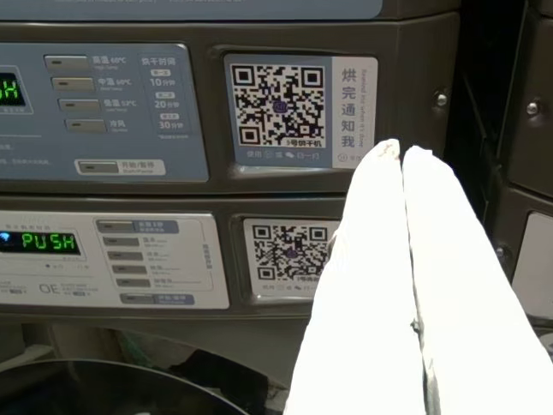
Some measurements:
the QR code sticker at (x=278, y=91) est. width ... 6.2 cm
